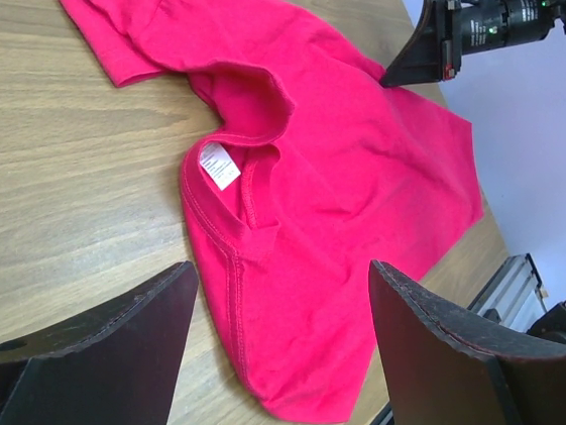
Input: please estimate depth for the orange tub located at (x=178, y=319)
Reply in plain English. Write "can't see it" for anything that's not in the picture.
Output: can't see it
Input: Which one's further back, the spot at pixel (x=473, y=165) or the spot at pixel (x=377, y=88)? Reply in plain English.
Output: I think the spot at pixel (x=473, y=165).
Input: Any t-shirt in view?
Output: Yes
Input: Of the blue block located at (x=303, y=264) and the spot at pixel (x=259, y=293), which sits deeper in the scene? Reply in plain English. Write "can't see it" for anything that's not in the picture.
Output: can't see it
